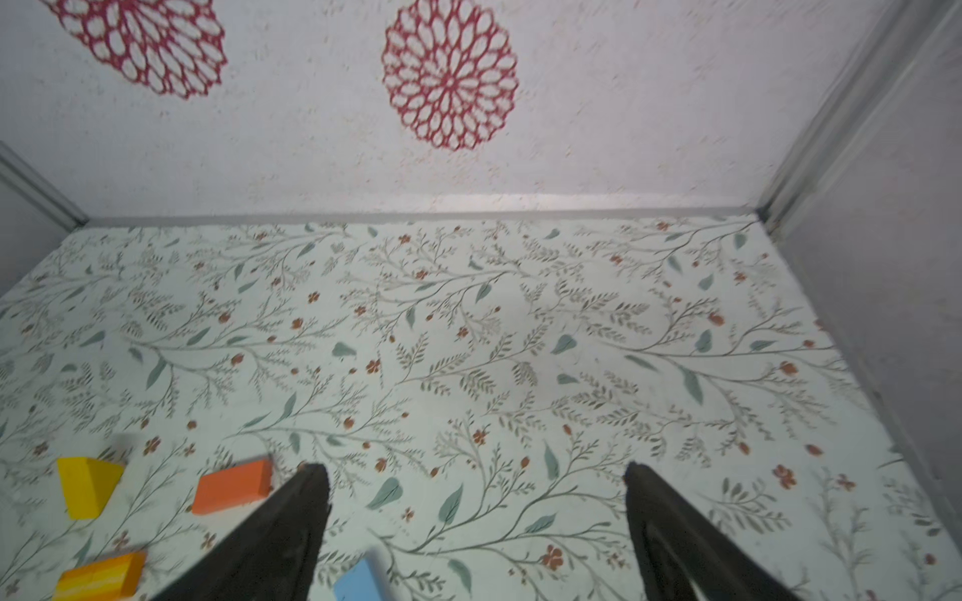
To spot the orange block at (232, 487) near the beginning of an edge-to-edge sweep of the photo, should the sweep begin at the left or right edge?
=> left
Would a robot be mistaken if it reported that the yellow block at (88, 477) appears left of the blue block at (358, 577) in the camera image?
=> no
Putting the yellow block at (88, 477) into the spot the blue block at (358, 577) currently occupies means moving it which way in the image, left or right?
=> right
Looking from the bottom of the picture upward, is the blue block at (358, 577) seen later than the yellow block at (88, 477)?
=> no
